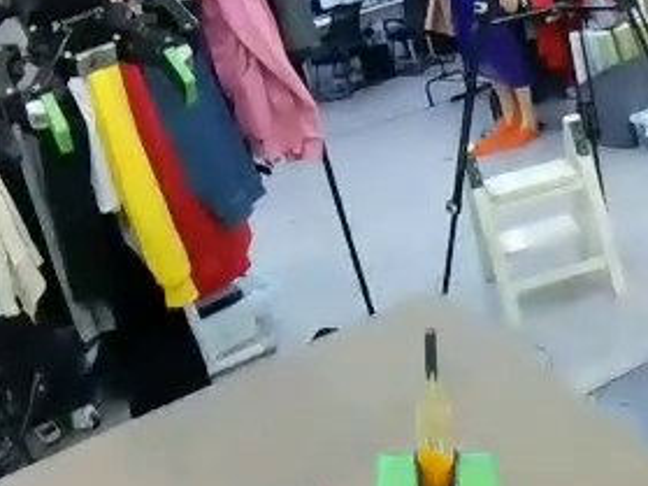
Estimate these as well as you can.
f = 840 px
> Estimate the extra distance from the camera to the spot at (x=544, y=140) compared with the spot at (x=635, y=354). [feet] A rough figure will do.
8 feet
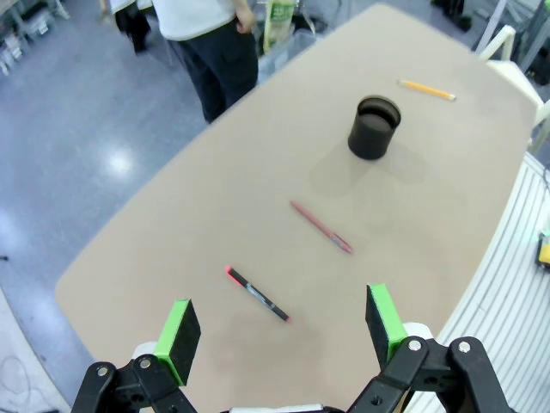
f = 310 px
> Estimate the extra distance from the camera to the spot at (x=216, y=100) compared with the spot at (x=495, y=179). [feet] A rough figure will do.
3 feet
